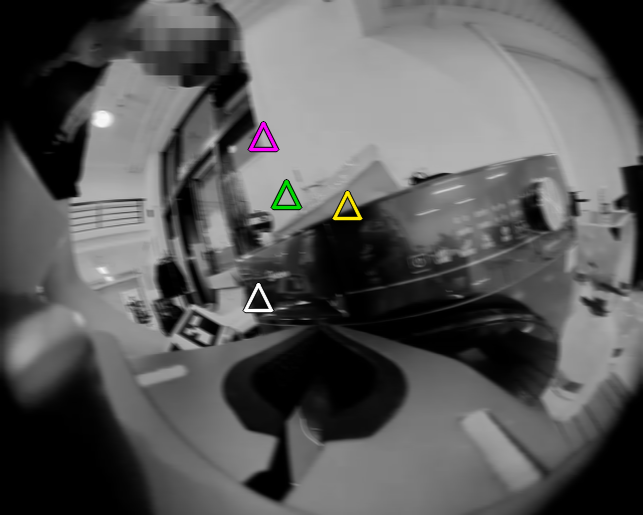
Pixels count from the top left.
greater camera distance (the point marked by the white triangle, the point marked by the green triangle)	The point marked by the green triangle.
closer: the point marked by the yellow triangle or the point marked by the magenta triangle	The point marked by the yellow triangle.
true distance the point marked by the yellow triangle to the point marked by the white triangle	214 millimetres.
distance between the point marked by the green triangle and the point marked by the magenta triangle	565 millimetres.
